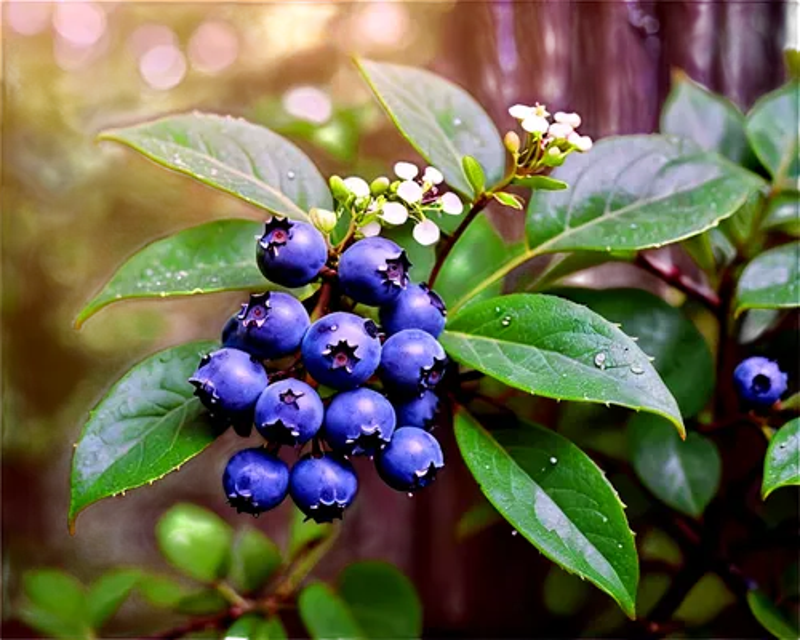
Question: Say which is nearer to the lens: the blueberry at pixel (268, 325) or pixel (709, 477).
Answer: blueberry at pixel (268, 325)

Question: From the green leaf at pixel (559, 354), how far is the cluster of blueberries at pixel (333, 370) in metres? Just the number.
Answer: 0.04

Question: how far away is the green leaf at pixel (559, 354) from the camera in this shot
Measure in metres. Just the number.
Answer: 0.19

